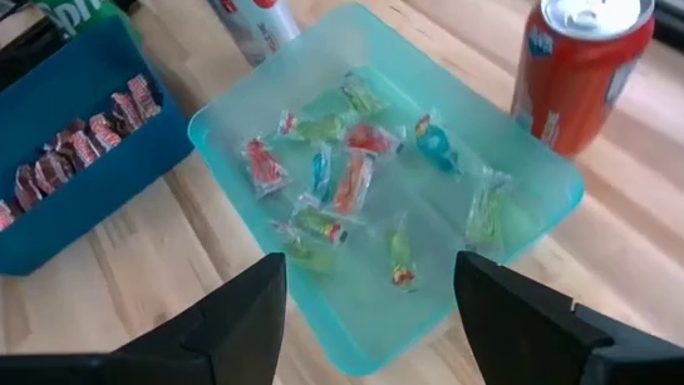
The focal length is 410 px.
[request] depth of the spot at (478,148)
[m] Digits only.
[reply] 0.314
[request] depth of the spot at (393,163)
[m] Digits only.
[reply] 0.346
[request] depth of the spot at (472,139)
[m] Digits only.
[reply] 0.315
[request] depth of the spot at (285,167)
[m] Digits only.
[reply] 0.371
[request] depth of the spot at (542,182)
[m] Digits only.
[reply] 0.280
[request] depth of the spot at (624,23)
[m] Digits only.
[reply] 0.216
